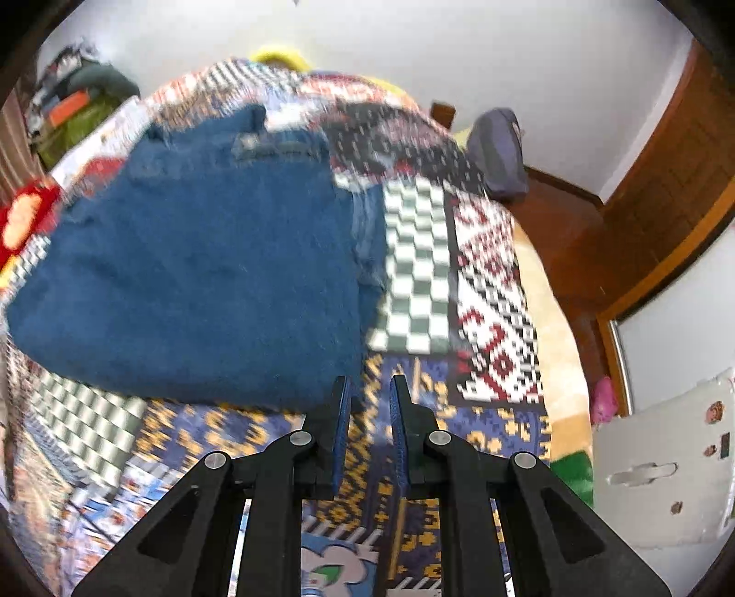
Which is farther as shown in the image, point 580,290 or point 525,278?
point 580,290

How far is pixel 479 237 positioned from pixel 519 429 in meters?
0.163

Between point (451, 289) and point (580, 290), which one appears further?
point (580, 290)

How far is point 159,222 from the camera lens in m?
0.180

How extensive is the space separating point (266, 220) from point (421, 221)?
135mm

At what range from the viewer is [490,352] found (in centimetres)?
19.0

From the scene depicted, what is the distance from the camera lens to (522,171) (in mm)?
1116

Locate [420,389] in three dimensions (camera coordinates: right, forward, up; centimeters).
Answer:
(3.2, 17.7, -5.2)

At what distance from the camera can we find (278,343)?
0.160 meters

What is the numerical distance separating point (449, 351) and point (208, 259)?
18.4cm

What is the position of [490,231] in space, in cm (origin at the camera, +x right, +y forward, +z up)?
(11.5, 24.5, 7.4)

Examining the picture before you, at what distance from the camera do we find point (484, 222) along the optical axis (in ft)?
0.812

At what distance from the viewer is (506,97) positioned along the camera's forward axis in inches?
39.42

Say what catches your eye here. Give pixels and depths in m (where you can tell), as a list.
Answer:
- patchwork bedspread (496, 294): 0.211 m
- white panel (662, 469)

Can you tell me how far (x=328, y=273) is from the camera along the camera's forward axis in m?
0.183

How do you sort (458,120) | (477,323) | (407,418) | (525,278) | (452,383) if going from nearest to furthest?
(407,418)
(452,383)
(477,323)
(525,278)
(458,120)

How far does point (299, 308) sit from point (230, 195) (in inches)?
4.66

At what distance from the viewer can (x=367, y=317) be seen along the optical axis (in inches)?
7.55
